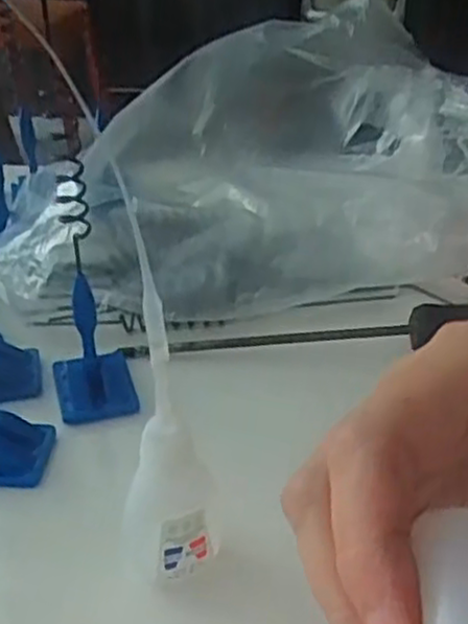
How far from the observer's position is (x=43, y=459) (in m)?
0.31

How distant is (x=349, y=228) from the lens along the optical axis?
1.233ft

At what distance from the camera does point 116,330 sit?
39.8cm

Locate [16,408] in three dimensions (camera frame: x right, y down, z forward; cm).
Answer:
(-9.9, 4.4, 34.8)

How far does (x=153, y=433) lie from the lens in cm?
23.2

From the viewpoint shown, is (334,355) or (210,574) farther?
(334,355)

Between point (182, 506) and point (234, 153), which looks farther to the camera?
point (234, 153)

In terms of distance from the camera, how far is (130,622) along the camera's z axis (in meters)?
0.25

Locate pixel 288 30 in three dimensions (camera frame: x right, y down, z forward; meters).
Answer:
(0.031, -0.154, 0.444)

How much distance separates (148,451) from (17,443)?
0.10 m

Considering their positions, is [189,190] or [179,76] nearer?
[189,190]

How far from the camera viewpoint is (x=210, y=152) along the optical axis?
422mm

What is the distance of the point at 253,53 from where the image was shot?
0.43 m

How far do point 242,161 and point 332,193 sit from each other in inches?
3.19

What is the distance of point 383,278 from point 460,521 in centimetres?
25.2

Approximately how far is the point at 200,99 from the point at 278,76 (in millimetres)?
49

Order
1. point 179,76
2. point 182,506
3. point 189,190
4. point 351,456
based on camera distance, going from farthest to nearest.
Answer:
point 179,76 > point 189,190 > point 182,506 > point 351,456

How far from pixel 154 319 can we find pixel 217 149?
0.741ft

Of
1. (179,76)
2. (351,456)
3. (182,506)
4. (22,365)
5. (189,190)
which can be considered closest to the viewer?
(351,456)

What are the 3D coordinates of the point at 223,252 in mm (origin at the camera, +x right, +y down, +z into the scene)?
(-5, -29, 391)

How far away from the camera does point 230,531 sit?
0.28 meters

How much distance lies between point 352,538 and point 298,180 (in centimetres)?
24.8

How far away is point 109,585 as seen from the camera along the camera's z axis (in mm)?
267
